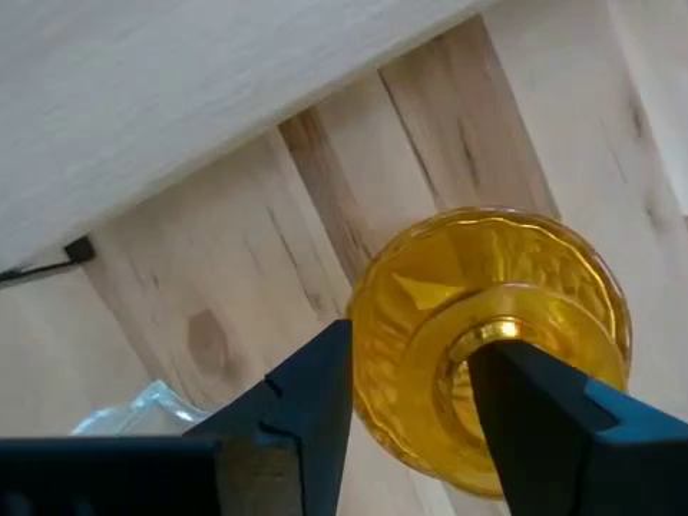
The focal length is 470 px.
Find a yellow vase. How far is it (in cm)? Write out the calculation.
Location: (488, 277)
Edges: (371, 434), (588, 244)
Size in pixels = √((588 − 371)² + (434 − 244)²) = 288 px
Actual size ≈ 6.4 cm
Distance = focal length × actual size ÷ size in pixels = 470 × 6.4 ÷ 288 = 10.4 cm
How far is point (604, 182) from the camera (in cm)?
18.3
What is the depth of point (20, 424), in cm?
20.4
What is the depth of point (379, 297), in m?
0.104
